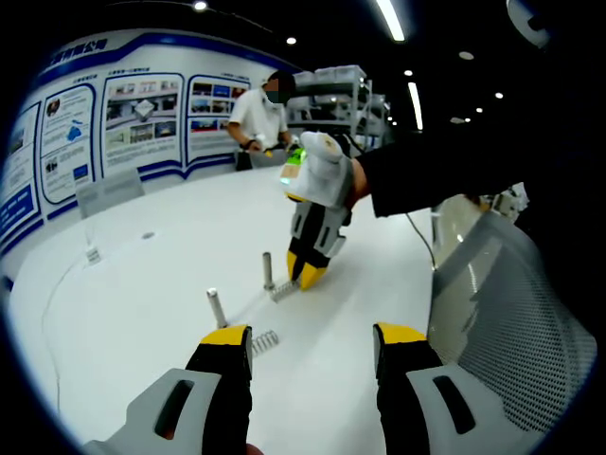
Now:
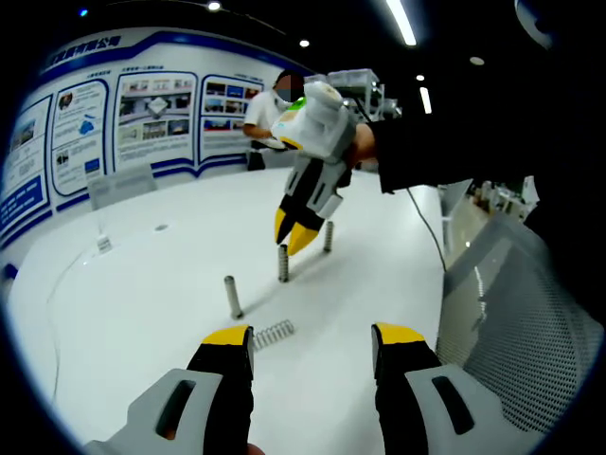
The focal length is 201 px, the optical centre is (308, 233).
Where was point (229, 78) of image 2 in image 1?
[215, 77]
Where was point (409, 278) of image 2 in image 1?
[397, 280]
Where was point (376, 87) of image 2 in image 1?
[363, 83]
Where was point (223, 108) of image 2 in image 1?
[210, 108]
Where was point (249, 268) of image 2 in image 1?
[235, 276]
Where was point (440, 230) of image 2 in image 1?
[429, 228]
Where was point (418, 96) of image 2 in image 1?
[407, 91]
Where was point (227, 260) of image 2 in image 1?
[214, 268]
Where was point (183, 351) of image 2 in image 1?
[174, 363]
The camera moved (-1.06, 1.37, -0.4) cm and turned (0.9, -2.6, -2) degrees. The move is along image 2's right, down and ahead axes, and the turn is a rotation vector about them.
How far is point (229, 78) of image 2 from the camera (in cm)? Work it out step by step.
Match in image 1: (215, 77)
Lens distortion: too large to triangulate
Depth ~ 178.5 cm
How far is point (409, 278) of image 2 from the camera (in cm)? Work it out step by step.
Match in image 1: (397, 280)
Lens distortion: too large to triangulate
Depth ~ 30.8 cm
